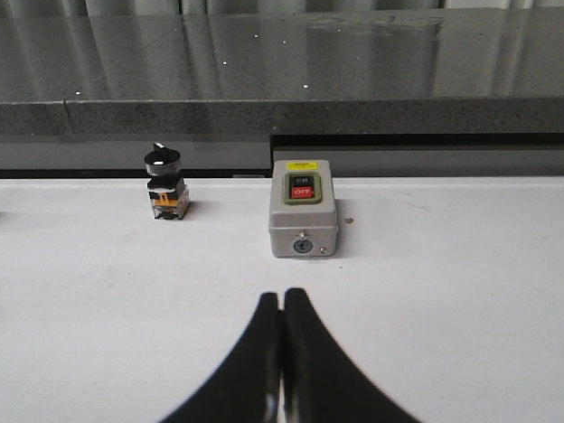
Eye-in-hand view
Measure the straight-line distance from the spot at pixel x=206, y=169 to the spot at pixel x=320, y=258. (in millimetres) 208 mm
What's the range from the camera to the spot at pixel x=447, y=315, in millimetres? Maybe 329 mm.
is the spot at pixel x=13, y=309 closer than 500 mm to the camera yep
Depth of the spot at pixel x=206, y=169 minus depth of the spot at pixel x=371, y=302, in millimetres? Something like 186 mm.
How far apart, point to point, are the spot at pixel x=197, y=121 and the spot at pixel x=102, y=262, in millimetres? Close to 177 mm.
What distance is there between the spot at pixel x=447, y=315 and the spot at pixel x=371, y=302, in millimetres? Roughly 55 mm in a straight line.
